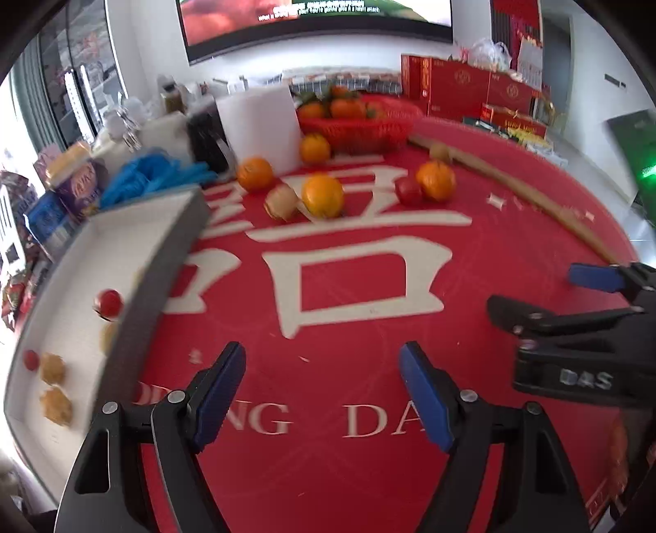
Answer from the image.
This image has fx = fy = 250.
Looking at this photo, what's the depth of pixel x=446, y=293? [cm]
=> 14.4 centimeters
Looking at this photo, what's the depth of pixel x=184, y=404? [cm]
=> 6.6 centimeters
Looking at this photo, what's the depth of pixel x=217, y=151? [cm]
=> 25.6 centimeters
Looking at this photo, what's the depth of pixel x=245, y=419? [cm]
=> 11.0 centimeters
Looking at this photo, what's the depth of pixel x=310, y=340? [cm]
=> 13.6 centimeters
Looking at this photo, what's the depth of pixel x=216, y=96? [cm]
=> 134.5 centimeters
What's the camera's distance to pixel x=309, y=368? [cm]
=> 12.5 centimeters
